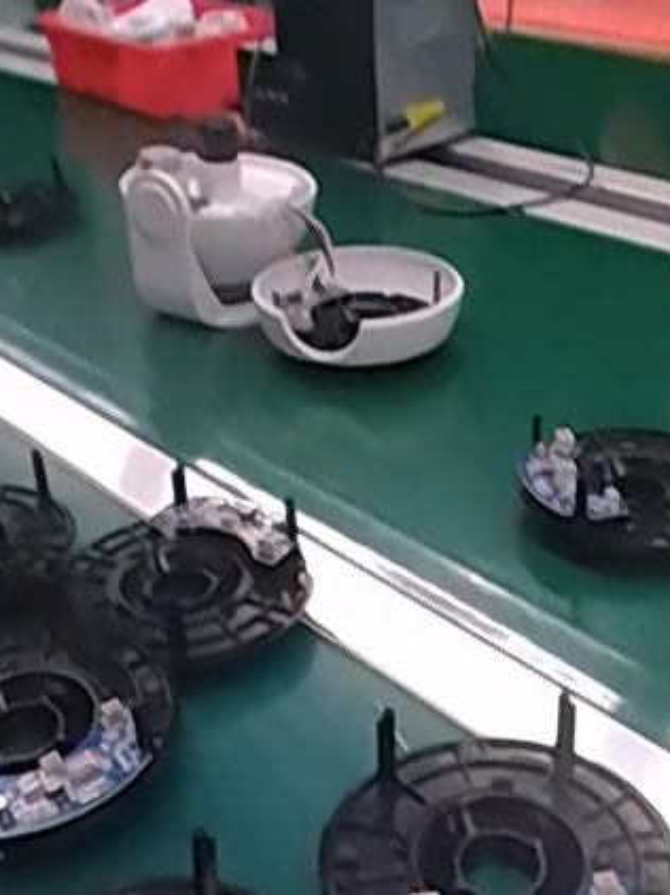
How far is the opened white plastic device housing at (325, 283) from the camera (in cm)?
74.6
